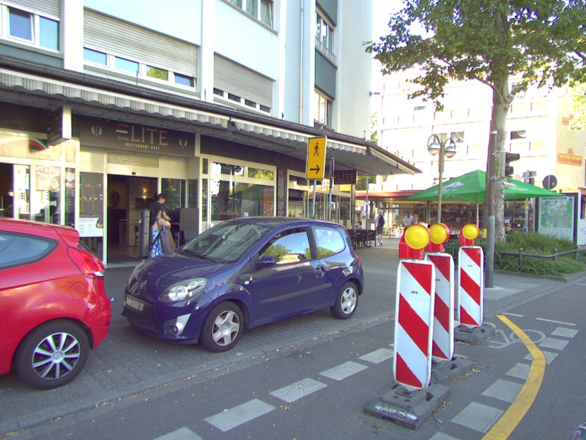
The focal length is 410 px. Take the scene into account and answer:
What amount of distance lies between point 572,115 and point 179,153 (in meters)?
31.4

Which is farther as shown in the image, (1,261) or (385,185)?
(385,185)

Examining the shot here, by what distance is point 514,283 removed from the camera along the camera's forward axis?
32.2 feet

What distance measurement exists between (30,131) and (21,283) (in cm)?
628

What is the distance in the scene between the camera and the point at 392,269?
11562 millimetres

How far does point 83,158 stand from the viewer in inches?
375

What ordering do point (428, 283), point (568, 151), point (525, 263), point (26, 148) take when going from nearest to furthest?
point (26, 148), point (428, 283), point (525, 263), point (568, 151)

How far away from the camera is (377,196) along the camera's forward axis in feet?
114

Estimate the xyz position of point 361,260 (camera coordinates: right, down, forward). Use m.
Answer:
(1.07, 0.63, 6.58)

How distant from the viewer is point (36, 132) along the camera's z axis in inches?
323

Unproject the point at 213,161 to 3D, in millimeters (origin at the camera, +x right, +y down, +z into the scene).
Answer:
(-2268, -1576, 11436)

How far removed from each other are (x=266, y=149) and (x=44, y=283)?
10454mm

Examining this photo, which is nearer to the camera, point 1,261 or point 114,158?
point 1,261

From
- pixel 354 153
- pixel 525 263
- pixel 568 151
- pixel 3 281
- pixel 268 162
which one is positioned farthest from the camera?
pixel 568 151

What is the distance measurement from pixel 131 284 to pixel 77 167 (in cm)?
596

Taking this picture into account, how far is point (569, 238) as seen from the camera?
14.6 m

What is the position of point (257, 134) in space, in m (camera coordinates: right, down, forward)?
(-1.02, -2.33, 11.56)

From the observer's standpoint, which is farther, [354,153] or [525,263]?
[354,153]

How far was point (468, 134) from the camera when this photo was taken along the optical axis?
33.0m

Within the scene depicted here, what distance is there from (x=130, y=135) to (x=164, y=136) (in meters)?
0.92

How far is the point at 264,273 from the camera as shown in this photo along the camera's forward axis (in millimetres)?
5028

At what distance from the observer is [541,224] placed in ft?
55.6

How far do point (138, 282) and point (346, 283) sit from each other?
307 centimetres
